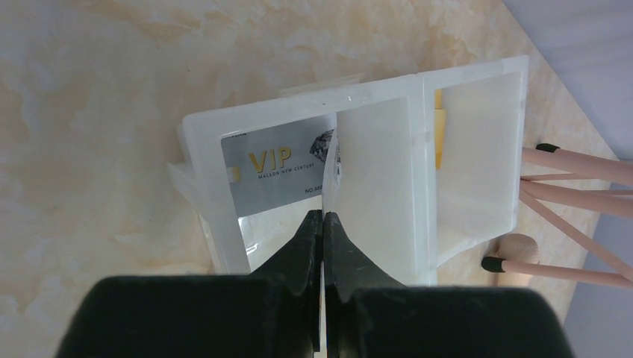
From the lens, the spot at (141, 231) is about 7.1 in away.
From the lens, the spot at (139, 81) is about 6.5 in away.
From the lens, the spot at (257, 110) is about 4.9 in away.
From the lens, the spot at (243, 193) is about 7.3 in away.
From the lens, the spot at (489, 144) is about 10.3 in away.
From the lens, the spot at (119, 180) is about 6.7 in away.
